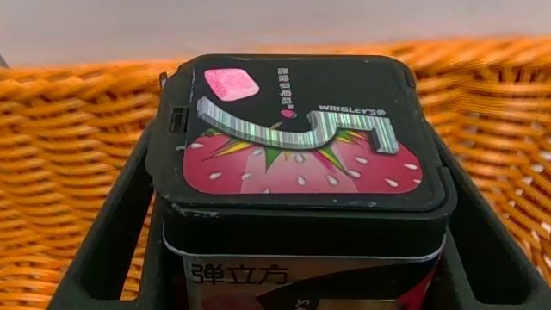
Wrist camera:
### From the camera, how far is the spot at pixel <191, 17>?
18.2 centimeters

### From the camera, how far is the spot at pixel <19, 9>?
17.7 centimeters

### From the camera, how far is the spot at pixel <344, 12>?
18.3 centimeters

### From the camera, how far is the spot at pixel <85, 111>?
19.7 centimeters

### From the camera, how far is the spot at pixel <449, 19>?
18.8 centimeters

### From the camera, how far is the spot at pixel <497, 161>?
20.5 centimeters

